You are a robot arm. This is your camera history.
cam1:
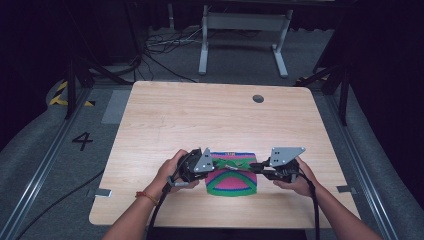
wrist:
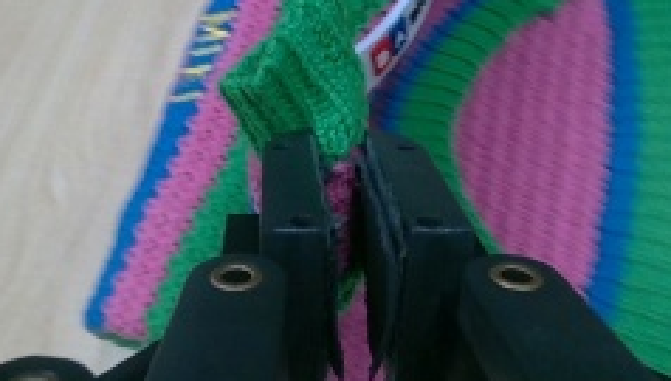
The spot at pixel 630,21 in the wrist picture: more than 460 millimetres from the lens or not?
No.
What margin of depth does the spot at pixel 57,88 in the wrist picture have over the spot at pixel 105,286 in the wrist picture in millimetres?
Taking the spot at pixel 105,286 in the wrist picture as the reference, the spot at pixel 57,88 in the wrist picture is farther away by 47 millimetres.
